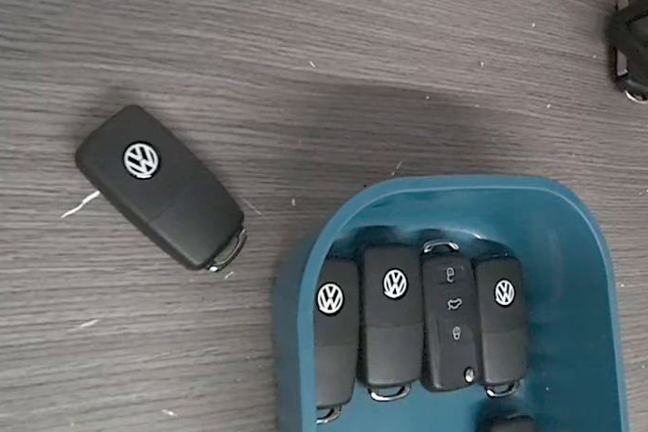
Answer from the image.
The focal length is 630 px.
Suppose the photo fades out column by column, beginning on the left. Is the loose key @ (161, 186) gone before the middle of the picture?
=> yes
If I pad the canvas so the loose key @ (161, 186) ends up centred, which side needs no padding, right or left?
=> right
